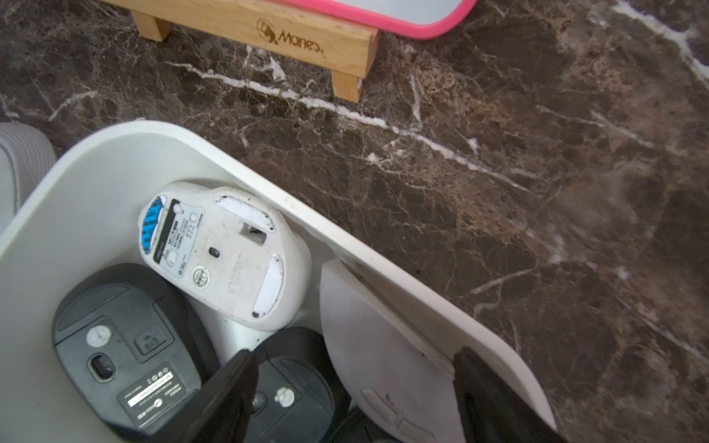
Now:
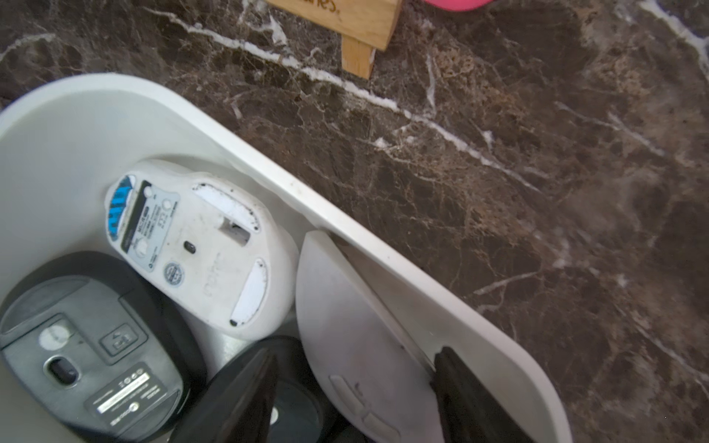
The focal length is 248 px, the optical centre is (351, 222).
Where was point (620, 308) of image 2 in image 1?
[624, 301]
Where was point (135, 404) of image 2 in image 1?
[159, 400]
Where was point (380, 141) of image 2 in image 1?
[372, 156]
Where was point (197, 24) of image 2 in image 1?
[209, 71]
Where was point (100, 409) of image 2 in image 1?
[130, 403]
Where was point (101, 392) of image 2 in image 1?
[132, 387]
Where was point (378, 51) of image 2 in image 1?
[362, 78]
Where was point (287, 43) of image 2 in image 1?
[285, 78]
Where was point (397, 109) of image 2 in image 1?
[385, 126]
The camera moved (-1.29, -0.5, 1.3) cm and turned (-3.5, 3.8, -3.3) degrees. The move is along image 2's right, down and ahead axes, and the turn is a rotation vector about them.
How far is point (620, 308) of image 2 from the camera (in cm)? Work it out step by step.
Same point in image 1: (624, 301)
Lens distortion: small
Without the rotation = (624, 301) rotated by (3.5, -3.8, 3.3) degrees = (582, 294)
Disparity in x = 582 - 620 = -38 px
Pixels from centre = 582 - 351 = 231 px
Depth = (focal length * move right - pixels from centre * move ahead) / disparity = (248 * (-1.29) - 231 * 1.3) / (-38) = (-319.92 - 300.3) / (-38) = -620.22 / (-38) = 16.3 cm
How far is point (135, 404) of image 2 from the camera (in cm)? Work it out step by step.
Same point in image 1: (159, 400)
Lens distortion: small, but non-square pixels can throw off triangulation
Depth: about 12.0 cm
